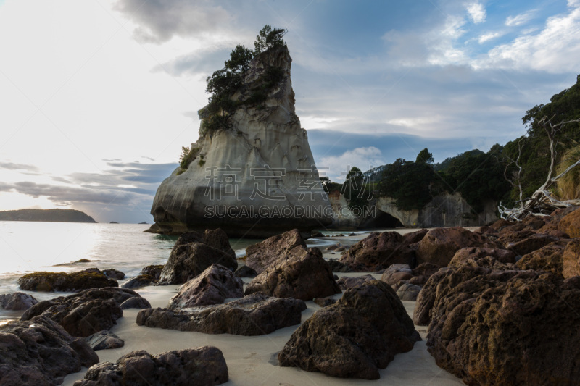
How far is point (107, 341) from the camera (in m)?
3.328
